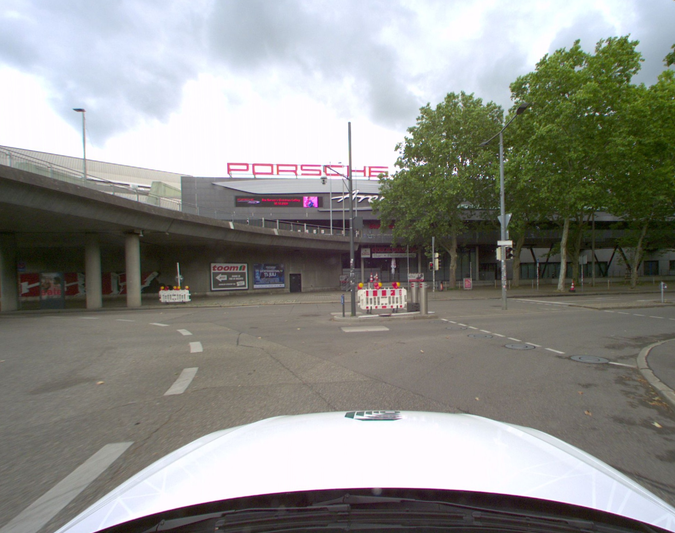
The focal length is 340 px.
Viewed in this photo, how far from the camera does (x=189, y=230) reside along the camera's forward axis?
26928 millimetres

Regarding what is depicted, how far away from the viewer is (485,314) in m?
13.5

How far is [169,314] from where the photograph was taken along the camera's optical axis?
18.5m

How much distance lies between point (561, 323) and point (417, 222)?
2080 cm

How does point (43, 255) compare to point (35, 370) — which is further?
point (43, 255)

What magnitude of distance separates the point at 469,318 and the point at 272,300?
17.7m

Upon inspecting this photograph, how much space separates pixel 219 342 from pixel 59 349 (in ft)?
12.1

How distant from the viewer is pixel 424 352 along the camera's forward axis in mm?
7180

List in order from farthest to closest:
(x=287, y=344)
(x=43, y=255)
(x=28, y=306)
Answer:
(x=43, y=255)
(x=28, y=306)
(x=287, y=344)

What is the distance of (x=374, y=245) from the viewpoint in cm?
4231

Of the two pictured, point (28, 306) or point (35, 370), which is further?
point (28, 306)

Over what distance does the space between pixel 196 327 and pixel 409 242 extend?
3141 cm

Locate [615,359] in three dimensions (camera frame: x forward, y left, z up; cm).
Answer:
(601, -541, -179)

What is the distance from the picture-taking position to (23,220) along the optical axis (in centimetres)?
2093

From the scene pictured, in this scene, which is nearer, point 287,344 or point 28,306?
point 287,344

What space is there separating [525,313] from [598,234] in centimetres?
3300

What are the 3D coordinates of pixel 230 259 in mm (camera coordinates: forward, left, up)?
(35140, 10474, 649)

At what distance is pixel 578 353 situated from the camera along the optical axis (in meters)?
6.68

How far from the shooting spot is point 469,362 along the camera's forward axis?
609cm

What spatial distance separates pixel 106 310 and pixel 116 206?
23.8 feet

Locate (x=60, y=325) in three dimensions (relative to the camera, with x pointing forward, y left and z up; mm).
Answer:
(14589, 11005, -2372)

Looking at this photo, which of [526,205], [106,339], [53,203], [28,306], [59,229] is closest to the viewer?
[106,339]

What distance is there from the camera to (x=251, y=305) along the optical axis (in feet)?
79.8
